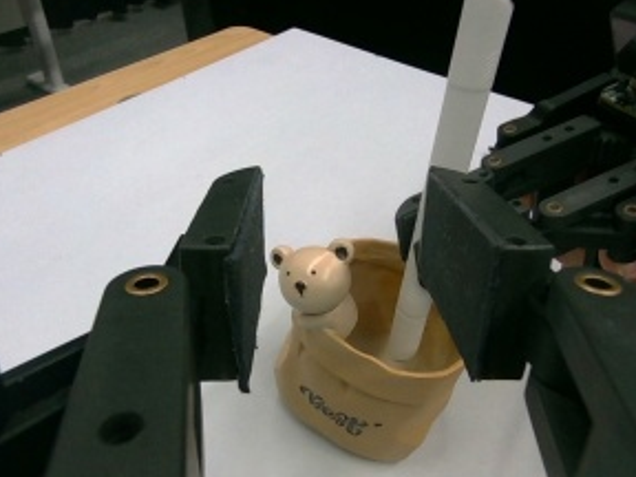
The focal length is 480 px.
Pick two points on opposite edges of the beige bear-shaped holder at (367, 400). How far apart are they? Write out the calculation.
True span: about 9.9 cm
Opposite edges: (364, 238), (372, 459)
Span in the image = sqrt((372 - 364)^2 + (459 - 238)^2) = 221 px
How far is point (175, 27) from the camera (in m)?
2.217
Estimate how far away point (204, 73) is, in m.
0.516
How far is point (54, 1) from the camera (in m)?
2.020
